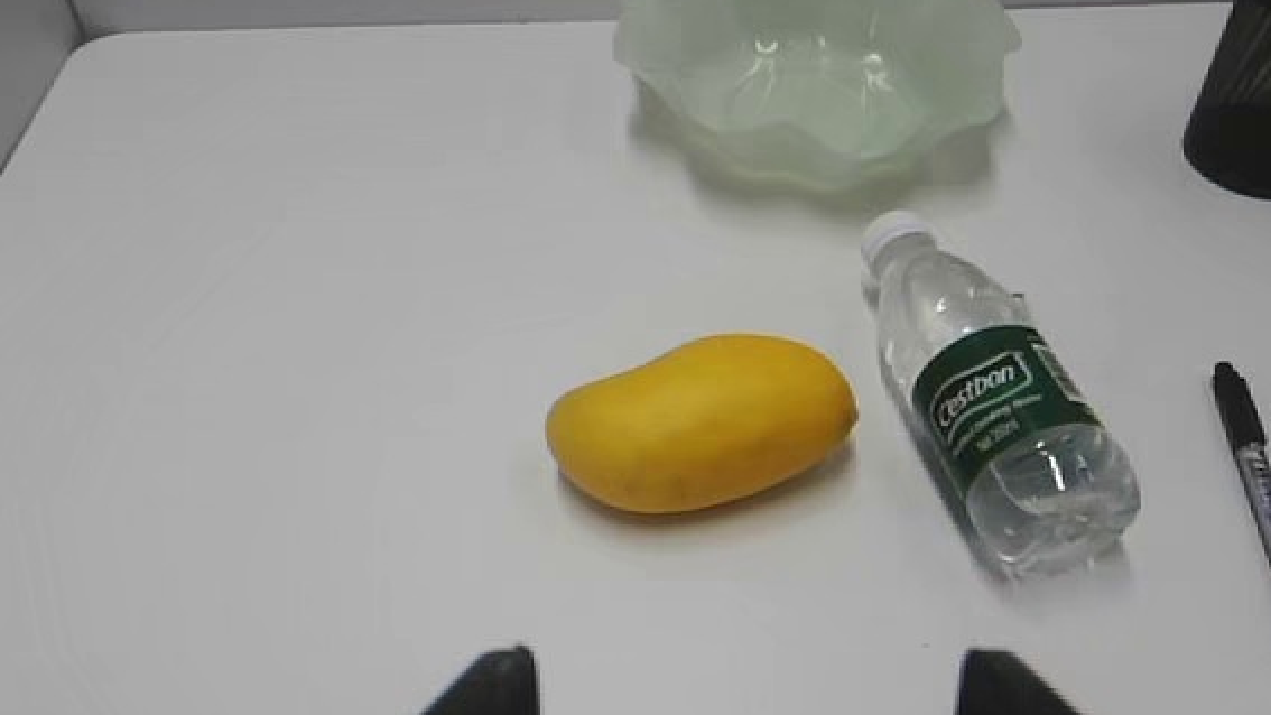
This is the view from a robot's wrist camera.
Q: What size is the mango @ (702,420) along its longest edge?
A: ~0.113 m
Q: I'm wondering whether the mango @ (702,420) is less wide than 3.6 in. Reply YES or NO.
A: YES
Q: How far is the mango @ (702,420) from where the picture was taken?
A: ~0.402 m
